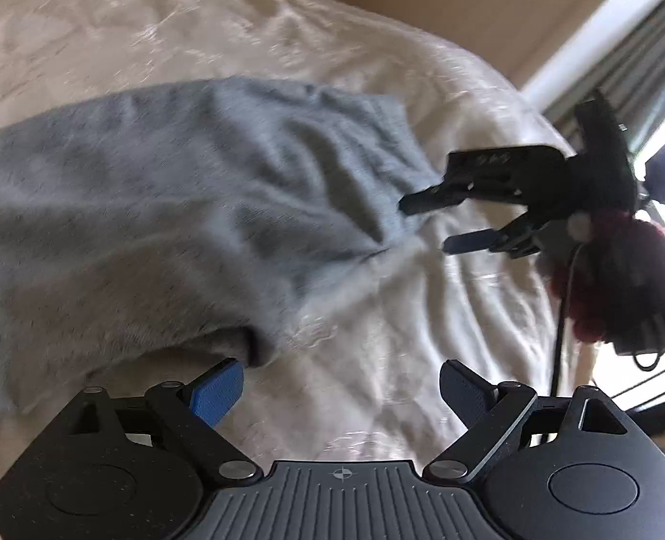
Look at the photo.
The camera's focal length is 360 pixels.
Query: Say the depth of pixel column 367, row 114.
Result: 0.346 meters.
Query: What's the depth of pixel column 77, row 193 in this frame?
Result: 0.161 meters.
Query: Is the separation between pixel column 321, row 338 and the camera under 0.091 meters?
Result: No.
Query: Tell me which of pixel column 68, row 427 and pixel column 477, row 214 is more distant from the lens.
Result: Pixel column 477, row 214.
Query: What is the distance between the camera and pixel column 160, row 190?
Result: 0.191 meters.
